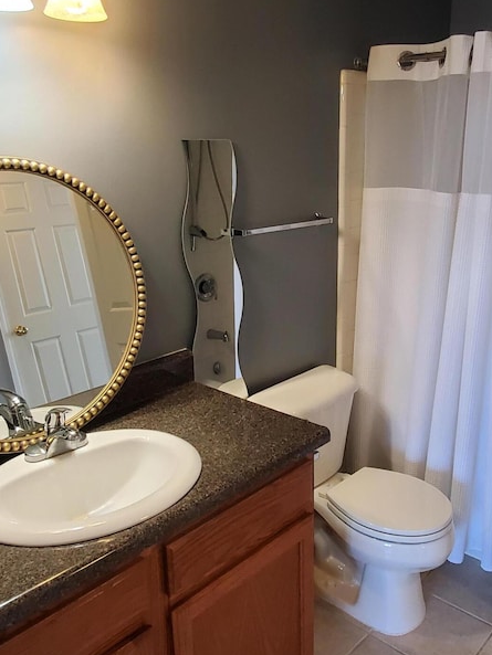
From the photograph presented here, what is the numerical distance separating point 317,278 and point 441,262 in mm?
431

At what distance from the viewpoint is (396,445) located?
7.45 feet

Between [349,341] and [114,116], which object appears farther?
[349,341]

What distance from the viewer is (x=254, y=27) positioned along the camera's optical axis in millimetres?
1755

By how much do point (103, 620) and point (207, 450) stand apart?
0.40m

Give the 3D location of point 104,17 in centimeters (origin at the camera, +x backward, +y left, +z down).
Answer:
(-134, 31, -69)

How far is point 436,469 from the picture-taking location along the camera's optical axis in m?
2.14

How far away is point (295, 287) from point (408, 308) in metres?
0.41

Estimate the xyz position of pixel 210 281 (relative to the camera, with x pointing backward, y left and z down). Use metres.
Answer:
(-1.78, 0.10, -0.14)

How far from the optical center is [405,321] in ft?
7.01

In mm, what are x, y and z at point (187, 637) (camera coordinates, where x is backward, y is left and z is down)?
(-1259, 118, 632)

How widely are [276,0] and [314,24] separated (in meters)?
0.17

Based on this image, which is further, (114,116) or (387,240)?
(387,240)

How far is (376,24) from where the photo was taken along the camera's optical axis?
2.13 meters

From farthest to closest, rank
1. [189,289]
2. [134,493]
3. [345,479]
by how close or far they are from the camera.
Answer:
[345,479] > [189,289] > [134,493]

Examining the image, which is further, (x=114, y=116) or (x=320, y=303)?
(x=320, y=303)

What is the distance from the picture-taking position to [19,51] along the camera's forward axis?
132 centimetres

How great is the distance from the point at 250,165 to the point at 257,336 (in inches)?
21.7

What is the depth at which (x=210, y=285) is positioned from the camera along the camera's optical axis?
5.84ft

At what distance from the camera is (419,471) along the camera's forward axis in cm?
222

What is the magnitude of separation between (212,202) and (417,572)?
1.28m

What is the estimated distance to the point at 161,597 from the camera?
47.4 inches

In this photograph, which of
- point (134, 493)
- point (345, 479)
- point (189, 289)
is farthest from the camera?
point (345, 479)
